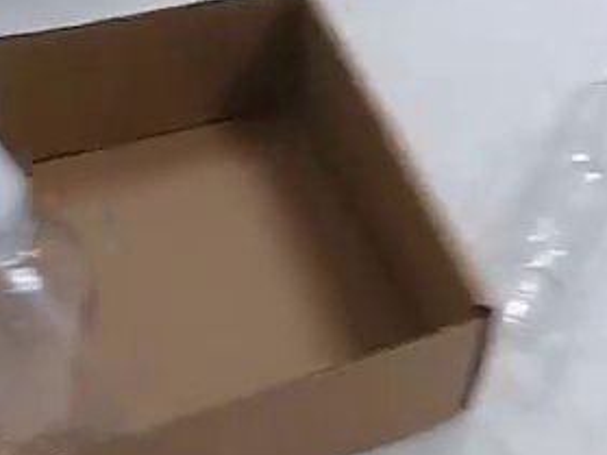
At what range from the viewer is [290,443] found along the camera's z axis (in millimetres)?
274

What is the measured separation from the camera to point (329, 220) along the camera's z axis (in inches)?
13.73

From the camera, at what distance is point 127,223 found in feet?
1.156

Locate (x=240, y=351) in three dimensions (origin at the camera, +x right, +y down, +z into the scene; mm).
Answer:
(-20, 39, 314)

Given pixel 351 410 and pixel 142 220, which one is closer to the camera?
pixel 351 410

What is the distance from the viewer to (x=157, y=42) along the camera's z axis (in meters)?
0.354

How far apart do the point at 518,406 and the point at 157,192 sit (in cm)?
15.1

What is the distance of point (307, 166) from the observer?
36.5cm

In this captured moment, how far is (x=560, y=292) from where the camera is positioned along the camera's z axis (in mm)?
316

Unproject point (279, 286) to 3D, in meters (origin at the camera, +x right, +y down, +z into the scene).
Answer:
(-0.008, 0.020, 0.331)

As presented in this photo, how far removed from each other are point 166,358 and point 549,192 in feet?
0.474

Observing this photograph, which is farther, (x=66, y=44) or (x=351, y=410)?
(x=66, y=44)

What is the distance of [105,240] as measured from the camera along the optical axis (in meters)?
0.347

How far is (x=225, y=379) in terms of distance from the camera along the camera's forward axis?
30.7cm

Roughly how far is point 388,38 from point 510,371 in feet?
0.543

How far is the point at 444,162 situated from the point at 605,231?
0.065 meters

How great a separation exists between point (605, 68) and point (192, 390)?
212mm

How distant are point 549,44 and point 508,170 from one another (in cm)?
7.6

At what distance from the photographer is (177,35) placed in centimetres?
35.4

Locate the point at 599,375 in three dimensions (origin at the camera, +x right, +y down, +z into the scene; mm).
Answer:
(91, 46, 294)
